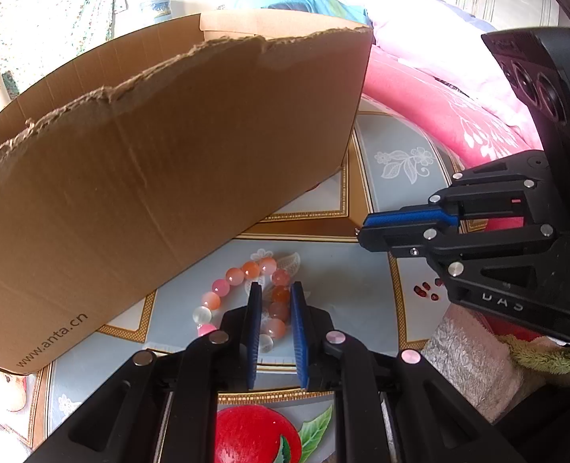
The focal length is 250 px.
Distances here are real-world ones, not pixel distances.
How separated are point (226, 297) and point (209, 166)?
7.1cm

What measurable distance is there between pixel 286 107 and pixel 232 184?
0.044 metres

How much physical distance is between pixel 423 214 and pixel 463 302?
2.16 inches

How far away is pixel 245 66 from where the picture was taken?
0.235ft

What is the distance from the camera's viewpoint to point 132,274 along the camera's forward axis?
0.102m

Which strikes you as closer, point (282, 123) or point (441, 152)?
point (282, 123)

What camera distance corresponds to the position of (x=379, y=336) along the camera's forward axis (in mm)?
118

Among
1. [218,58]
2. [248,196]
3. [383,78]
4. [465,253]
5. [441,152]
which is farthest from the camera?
[383,78]

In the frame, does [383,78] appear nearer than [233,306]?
No

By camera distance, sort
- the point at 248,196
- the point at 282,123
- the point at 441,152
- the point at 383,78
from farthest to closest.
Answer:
the point at 383,78 > the point at 441,152 > the point at 248,196 > the point at 282,123

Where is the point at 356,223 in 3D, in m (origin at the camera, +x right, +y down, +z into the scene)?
(0.049, -0.006, 0.161)

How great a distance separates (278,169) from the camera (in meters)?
0.131

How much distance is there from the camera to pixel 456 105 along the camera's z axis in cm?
24.9

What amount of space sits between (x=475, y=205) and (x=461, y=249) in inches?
1.76

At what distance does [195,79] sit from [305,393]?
0.138m

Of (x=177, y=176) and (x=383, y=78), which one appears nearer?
(x=177, y=176)

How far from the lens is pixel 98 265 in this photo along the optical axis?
8.2cm

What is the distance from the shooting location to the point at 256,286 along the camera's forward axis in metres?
0.114

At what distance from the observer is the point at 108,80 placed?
0.561ft

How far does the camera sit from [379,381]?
6.3 centimetres

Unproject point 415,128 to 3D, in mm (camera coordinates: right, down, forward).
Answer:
(134, -104, 208)

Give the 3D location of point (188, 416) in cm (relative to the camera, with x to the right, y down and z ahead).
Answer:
(-2.3, 4.5, 4.3)

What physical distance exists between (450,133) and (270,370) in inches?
11.86
